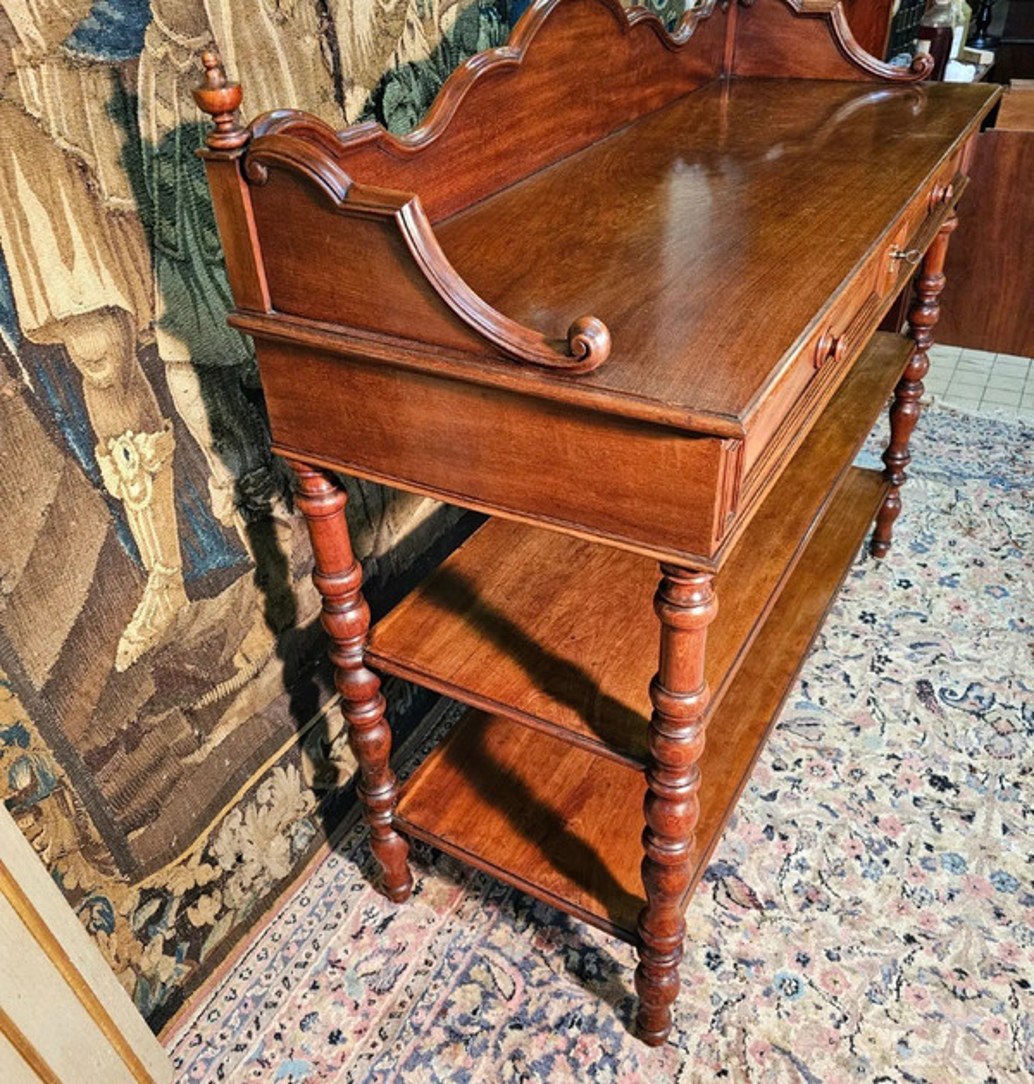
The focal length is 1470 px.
<question>Let me know the depth of the wooden sideboard top at (712, 230).</question>
<answer>6.4 feet.</answer>
<question>In this picture, how far from the camera is the middle wooden shelf at (600, 598)?</question>
<answer>7.0 feet.</answer>
<question>Need depth of the wooden furniture in background at (996, 240) from the camera.</question>
<answer>11.7 feet.</answer>
